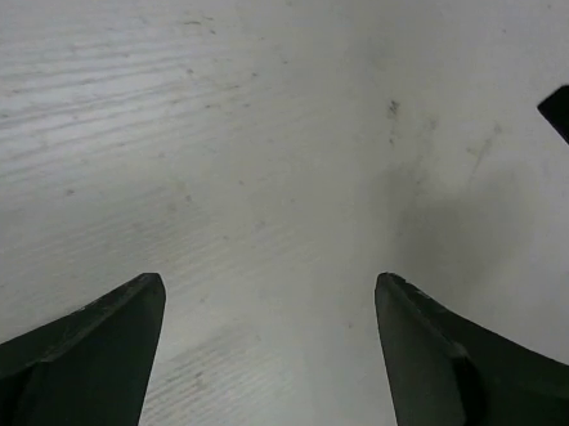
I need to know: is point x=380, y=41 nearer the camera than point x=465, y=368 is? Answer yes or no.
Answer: no
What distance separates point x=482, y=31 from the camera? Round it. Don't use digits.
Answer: thirty-three centimetres
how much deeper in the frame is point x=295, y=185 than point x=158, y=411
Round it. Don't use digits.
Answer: four centimetres
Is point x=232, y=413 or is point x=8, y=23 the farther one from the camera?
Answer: point x=232, y=413
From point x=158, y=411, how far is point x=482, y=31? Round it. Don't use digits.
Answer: twenty-nine centimetres
